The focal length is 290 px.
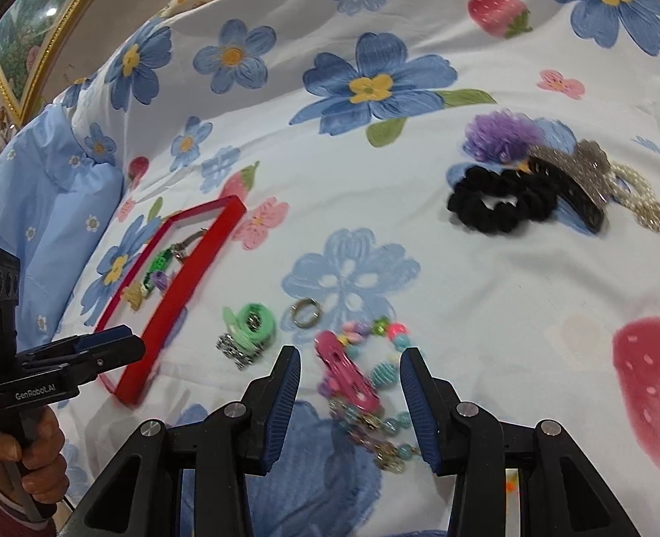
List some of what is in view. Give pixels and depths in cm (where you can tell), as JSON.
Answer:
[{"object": "black scrunchie", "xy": [498, 202], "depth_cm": 17.7}, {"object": "blue pillow", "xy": [45, 199]}, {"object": "green hair tie", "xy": [252, 323]}, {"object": "metal ring", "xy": [304, 315]}, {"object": "pearl strand", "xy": [642, 199]}, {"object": "beaded chain", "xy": [379, 433]}]

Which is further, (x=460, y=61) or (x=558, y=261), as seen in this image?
(x=460, y=61)

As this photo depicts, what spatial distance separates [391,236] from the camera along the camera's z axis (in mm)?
229

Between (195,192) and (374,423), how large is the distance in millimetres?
533

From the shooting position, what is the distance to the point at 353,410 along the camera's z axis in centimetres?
14.1

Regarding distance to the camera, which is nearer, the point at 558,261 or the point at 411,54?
the point at 558,261

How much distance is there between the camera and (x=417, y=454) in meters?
0.12

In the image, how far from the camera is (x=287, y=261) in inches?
10.41

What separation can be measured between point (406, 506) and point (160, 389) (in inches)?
9.16

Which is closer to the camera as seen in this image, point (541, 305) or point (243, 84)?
point (541, 305)

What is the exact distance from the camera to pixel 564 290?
0.453 feet

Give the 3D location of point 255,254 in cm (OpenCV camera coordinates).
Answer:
(-7.7, -1.5, 29.6)

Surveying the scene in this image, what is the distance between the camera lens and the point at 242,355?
21.6cm

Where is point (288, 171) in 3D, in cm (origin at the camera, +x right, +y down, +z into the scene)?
(-5.6, -12.6, 37.0)

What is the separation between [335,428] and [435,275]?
11.8 centimetres

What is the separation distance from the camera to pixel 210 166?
526 millimetres

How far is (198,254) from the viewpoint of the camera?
31.4cm

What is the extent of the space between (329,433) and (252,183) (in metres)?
0.35
